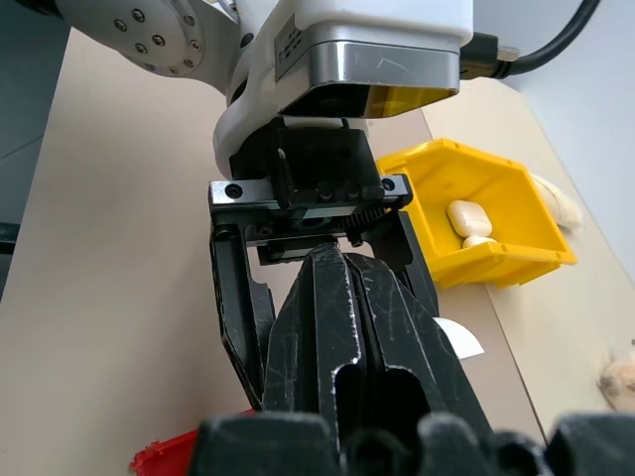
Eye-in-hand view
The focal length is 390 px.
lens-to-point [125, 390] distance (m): 0.192
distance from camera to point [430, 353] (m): 0.062
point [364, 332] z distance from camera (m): 0.065
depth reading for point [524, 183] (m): 0.393
